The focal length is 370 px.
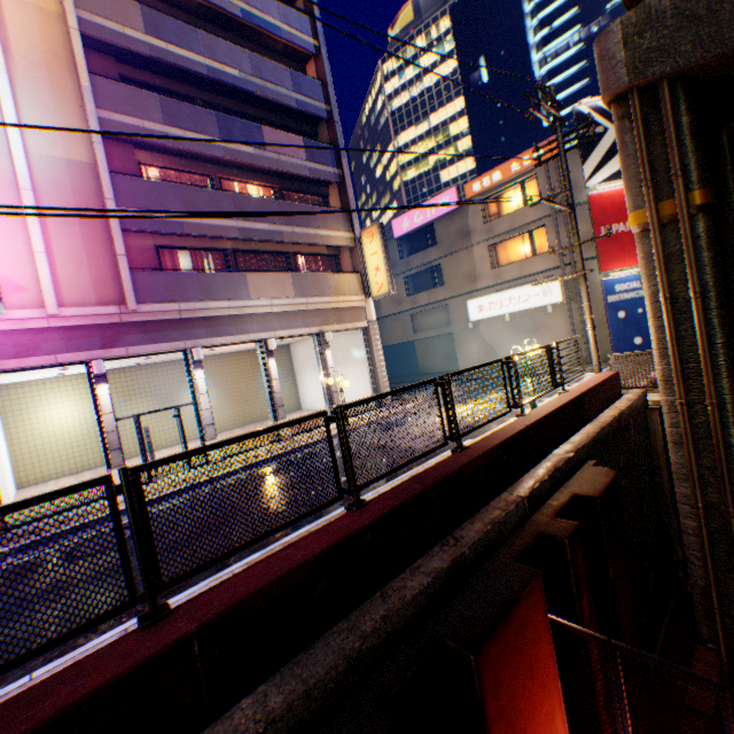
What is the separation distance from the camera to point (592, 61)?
134 ft

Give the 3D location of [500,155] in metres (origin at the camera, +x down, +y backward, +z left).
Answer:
(-28.72, -49.81, -18.13)

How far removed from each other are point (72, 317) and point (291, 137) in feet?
38.7

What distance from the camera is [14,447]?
596 inches

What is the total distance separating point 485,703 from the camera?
357cm

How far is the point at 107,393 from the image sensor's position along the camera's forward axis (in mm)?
11305

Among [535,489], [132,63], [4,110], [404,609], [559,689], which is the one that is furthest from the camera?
[132,63]

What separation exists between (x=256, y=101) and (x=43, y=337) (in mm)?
13498

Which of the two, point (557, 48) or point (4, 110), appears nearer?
point (4, 110)

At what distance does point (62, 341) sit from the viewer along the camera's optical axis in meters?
10.7

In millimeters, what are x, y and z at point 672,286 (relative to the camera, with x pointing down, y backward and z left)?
(-1942, -8812, -7339)

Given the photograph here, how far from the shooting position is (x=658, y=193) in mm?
8633

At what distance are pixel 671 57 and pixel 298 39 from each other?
16235 mm

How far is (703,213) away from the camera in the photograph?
8.27 metres

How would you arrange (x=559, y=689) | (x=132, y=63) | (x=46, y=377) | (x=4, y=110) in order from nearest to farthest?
(x=559, y=689)
(x=4, y=110)
(x=132, y=63)
(x=46, y=377)

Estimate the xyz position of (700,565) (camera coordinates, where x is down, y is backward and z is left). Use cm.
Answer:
(504, -930, -844)

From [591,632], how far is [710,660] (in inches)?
317

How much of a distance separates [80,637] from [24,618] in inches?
64.3

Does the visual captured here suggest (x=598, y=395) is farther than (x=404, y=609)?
Yes

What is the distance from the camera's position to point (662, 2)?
7.71m

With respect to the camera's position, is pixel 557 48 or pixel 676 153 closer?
pixel 676 153

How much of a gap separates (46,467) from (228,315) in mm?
10668

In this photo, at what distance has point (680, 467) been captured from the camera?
30.4 feet
